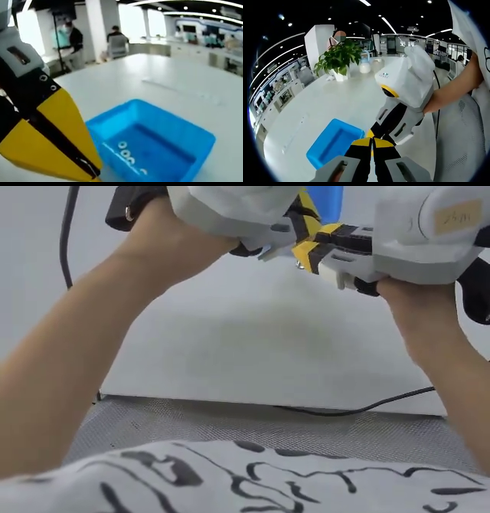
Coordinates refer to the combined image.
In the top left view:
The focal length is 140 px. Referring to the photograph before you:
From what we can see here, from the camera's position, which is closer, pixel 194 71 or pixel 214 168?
pixel 214 168

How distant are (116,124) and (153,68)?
52.0 centimetres

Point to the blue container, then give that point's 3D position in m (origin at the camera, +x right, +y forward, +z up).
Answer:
(187, 151), at (0.114, 0.198, -0.095)

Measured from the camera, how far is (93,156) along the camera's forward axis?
6.8 centimetres

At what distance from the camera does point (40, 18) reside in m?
2.853

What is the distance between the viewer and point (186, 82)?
521mm

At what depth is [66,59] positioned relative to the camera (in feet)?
6.599

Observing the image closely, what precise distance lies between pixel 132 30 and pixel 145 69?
421.7 cm

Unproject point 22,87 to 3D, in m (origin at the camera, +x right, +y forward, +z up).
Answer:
(-0.058, 0.066, 0.005)

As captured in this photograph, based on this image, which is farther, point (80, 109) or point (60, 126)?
point (80, 109)

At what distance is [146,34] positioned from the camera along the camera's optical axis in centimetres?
491.1

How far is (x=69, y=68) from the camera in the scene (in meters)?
2.126

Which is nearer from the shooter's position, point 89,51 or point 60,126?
point 60,126

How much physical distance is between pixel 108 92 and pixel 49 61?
1776 mm

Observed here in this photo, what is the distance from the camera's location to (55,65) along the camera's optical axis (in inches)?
79.42

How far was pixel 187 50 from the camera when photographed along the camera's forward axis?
224.0 cm

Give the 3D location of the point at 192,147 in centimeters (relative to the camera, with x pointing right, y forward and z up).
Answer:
(11.8, 19.1, -8.5)

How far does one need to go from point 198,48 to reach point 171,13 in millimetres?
3712
